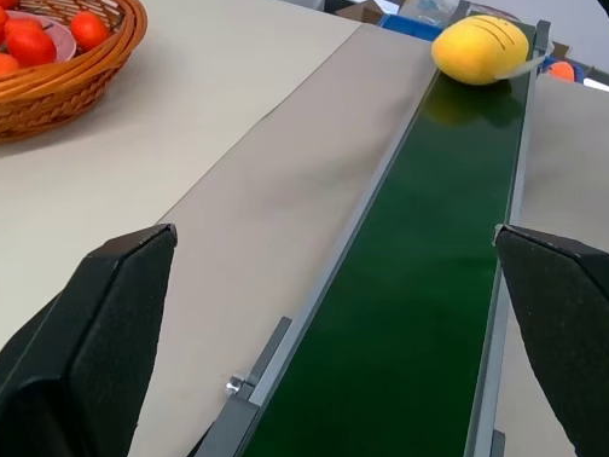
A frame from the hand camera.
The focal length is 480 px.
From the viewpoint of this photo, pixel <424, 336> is 22 cm away.
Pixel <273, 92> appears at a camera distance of 48 cm.
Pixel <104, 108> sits 42 cm from the camera.
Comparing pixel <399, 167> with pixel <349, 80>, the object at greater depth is pixel <349, 80>.
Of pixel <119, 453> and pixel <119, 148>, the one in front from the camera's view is pixel <119, 453>.
